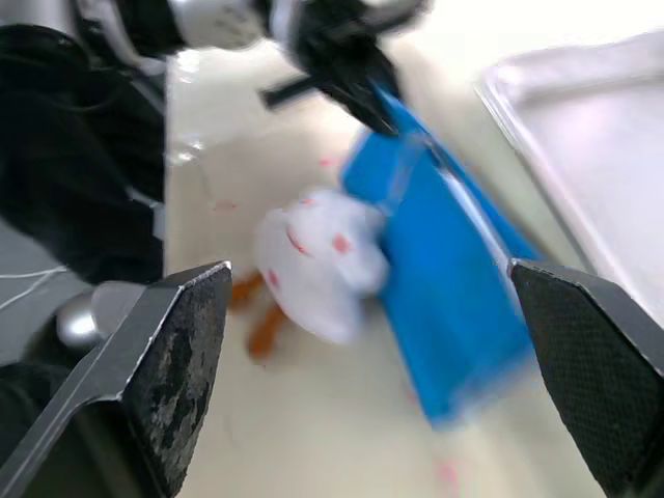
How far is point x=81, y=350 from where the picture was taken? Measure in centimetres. 38.0 cm
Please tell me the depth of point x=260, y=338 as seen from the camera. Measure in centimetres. 22.6 cm
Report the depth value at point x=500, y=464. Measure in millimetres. 175 mm
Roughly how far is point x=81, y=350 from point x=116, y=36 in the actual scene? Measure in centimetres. 27.6 cm
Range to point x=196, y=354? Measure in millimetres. 77 mm
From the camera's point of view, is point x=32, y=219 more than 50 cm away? yes
